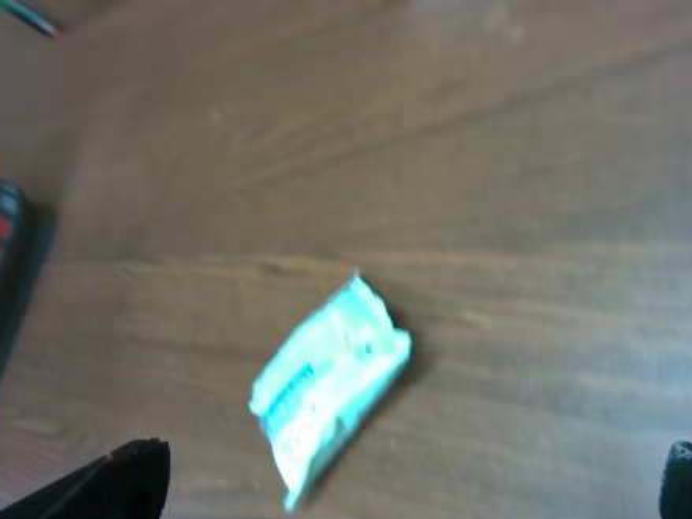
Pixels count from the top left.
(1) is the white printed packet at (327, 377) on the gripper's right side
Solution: No.
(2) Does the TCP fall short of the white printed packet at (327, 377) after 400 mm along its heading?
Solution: No.
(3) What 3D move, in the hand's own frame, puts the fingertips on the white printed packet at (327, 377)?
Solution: 51 mm left, 105 mm down, 177 mm forward.
